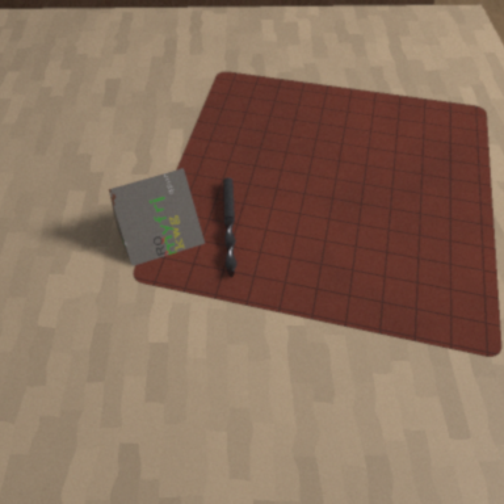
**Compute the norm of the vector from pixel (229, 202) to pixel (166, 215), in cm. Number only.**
5.6

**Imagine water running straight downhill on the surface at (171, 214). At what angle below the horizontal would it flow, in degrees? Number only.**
44

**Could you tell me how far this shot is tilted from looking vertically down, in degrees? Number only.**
38

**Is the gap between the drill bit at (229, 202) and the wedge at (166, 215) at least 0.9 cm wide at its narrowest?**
yes

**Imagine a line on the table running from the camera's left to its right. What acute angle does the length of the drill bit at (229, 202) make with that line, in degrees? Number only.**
87

